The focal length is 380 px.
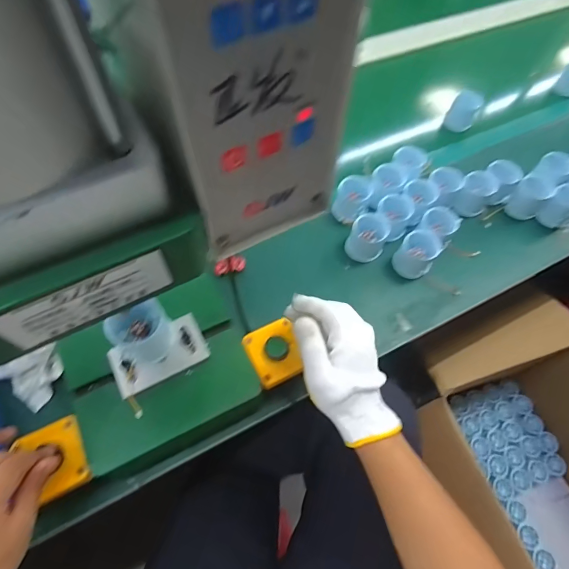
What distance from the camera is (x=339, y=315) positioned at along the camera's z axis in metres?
0.39

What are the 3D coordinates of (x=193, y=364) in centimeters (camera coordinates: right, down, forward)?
(-10.3, 9.1, 43.2)

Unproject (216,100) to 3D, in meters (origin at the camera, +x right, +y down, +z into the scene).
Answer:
(-0.027, -0.072, 0.149)

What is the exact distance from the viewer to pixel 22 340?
0.18 m

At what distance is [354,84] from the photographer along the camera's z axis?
1.55 m

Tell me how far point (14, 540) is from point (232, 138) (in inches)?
15.00

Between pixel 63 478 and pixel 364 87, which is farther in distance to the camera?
pixel 364 87

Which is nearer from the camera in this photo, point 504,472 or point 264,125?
point 264,125

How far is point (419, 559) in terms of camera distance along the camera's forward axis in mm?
378

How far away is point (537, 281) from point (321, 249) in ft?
3.99

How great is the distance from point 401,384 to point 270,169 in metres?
1.21

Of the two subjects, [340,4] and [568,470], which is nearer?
[340,4]

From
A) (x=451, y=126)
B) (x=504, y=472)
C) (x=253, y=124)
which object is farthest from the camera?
(x=504, y=472)

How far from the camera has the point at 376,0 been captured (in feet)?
5.51

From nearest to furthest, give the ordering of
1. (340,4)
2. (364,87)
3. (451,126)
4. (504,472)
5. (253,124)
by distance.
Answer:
(340,4) < (253,124) < (451,126) < (504,472) < (364,87)

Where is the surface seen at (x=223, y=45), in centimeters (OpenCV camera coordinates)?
(-2.1, -8.4, 13.3)

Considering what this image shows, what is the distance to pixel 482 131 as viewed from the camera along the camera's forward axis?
0.79 meters

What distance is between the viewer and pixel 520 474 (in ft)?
3.50

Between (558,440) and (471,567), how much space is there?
0.98 meters

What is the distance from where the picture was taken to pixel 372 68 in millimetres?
1573

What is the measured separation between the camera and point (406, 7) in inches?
66.09

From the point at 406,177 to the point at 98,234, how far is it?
55.6 centimetres

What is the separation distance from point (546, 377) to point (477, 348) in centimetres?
39.6
